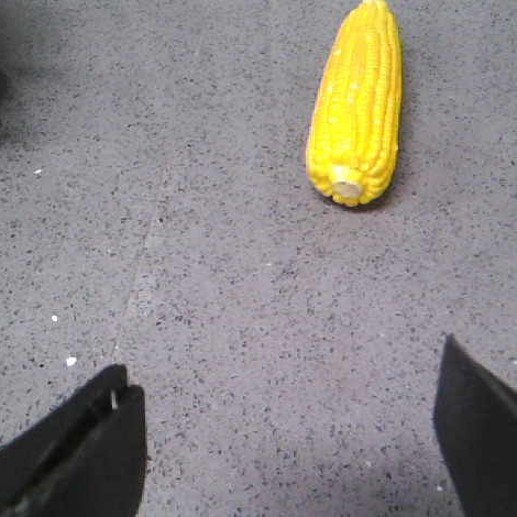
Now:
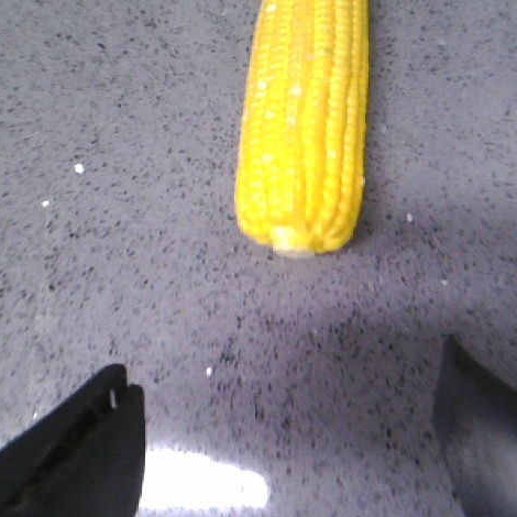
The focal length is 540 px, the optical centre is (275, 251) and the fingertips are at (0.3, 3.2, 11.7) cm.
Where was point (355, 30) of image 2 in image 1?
[393, 66]
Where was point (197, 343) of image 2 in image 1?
[265, 261]
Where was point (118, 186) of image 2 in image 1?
[216, 163]
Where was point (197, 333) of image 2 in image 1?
[266, 255]
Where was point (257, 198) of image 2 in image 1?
[324, 145]
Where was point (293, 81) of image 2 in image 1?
[352, 82]
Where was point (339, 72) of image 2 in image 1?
[382, 82]
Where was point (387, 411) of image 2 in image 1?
[411, 316]
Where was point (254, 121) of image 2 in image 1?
[323, 106]
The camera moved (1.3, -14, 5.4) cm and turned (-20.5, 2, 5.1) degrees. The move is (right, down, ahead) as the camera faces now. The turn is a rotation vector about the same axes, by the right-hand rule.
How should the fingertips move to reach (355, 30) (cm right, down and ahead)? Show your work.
Same point in image 1: (393, 66)
Lens distortion: small
Without the rotation = (393, 66) rotated by (20.5, -2, -5.1) degrees = (367, -202)
Disparity in y = -202 - 30 = -232 px
Pixels from centre = -202 - 251 = -453 px
Depth = (focal length × move down - pixels from centre × move ahead) / disparity = (540 × (-14) - (-453) × 5.4) / (-232) = (-7560 - (-2446.2)) / (-232) = -5113.8 / (-232) = 22.0 cm
Right of the camera = (x - centre x) × depth / focal length = (355 - 275) × 22.0 / 540 = 3.3 cm
Down from the camera = (y - centre y) × depth / focal length = (30 - 251) × 22.0 / 540 = -9.0 cm
From the fingertips = (right, down, depth) - fingertips = (3.3, -9.0, 22.0) - (0.3, 3.2, 11.7) = (3.0, -12.2, 10.3) cm
Would the fingertips close on that exact spot? no
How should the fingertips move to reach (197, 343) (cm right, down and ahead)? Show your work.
Same point in image 1: (265, 261)
Lens distortion: small
Without the rotation = (265, 261) rotated by (20.5, -2, -5.1) degrees = (237, 62)
Disparity in y = 62 - 343 = -281 px
Pixels from centre = 62 - 251 = -189 px
Depth = (focal length × move down - pixels from centre × move ahead) / disparity = (540 × (-14) - (-189) × 5.4) / (-281) = (-7560 - (-1020.6)) / (-281) = -6539.4 / (-281) = 23.3 cm
Right of the camera = (x - centre x) × depth / focal length = (197 - 275) × 23.3 / 540 = -3.4 cm
Down from the camera = (y - centre y) × depth / focal length = (343 - 251) × 23.3 / 540 = 4.0 cm
From the fingertips = (right, down, depth) - fingertips = (-3.4, 4.0, 23.3) - (0.3, 3.2, 11.7) = (-3.7, 0.8, 11.6) cm
Would the fingertips close on that exact spot? no
